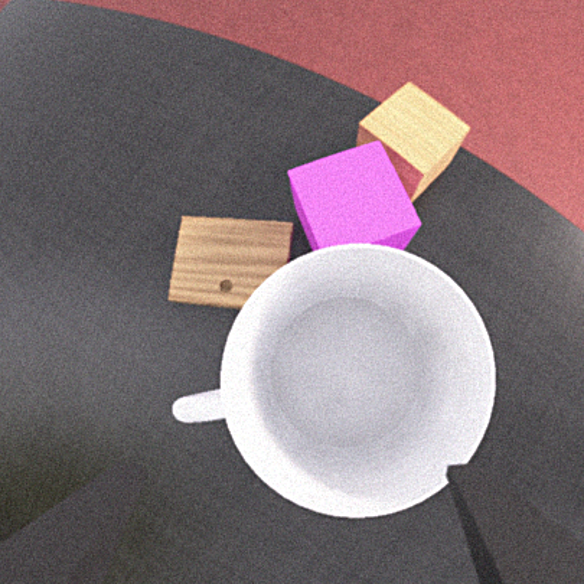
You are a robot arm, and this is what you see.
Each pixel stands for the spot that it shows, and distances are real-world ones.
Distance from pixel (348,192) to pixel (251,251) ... 75 mm
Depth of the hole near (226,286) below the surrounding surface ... 5 mm
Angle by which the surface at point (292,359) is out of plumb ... 90 degrees
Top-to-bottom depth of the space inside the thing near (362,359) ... 103 mm
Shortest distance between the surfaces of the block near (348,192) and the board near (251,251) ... 6 mm
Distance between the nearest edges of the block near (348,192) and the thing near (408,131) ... 4 mm
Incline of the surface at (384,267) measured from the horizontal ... 90 degrees
